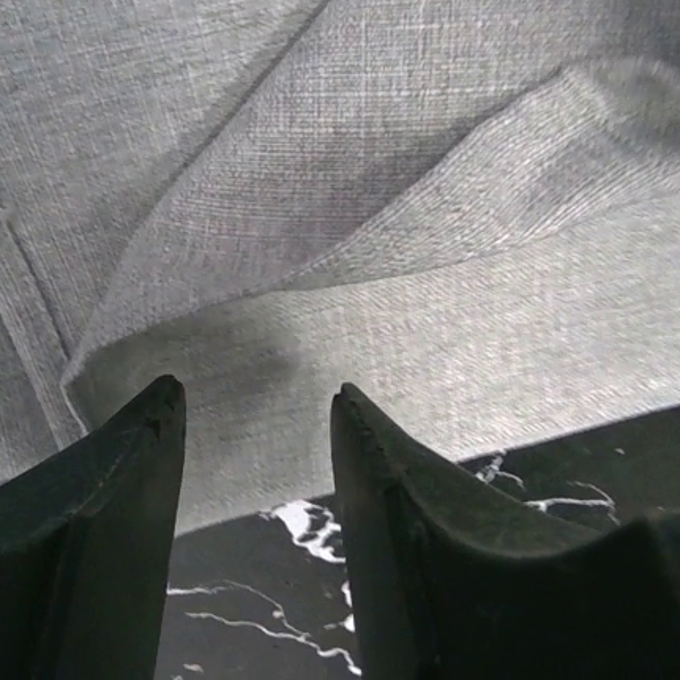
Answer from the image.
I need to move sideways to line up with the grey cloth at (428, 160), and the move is 3 cm to the right.
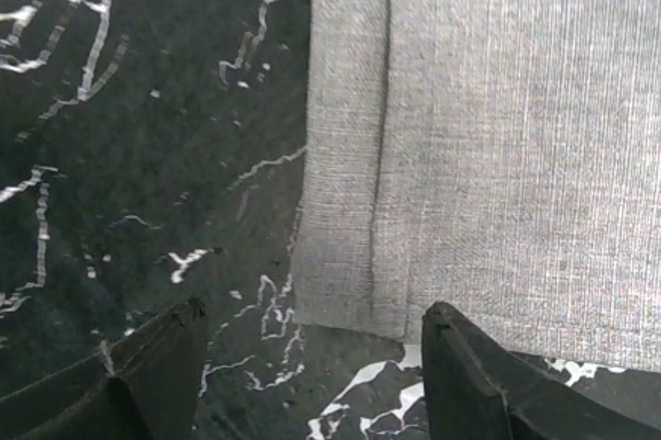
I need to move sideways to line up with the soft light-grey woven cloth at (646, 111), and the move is 9 cm to the right.
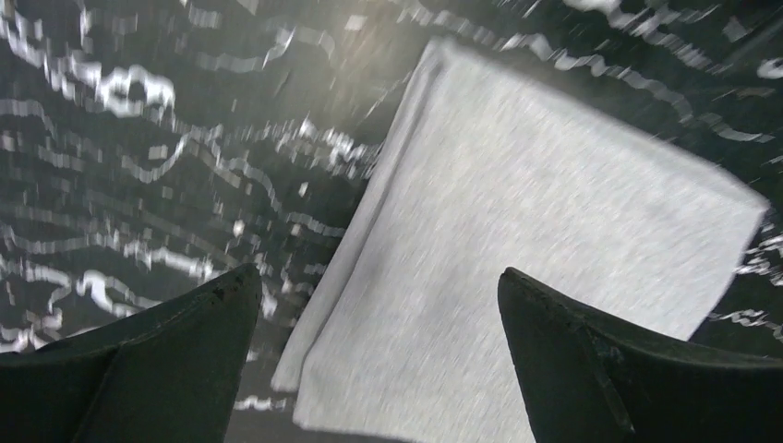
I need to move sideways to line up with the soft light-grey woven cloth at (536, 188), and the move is 10 cm to the right.
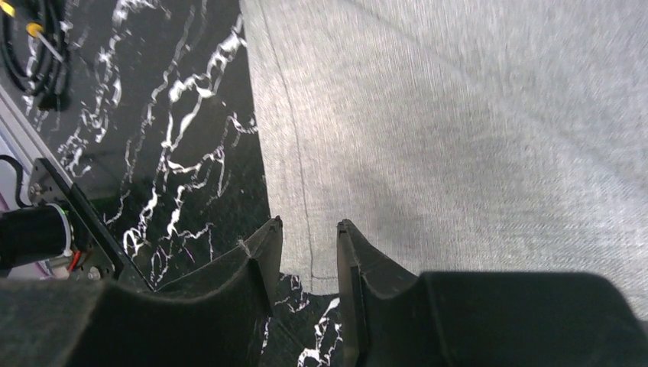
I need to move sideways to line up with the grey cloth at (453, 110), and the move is 8 cm to the right.
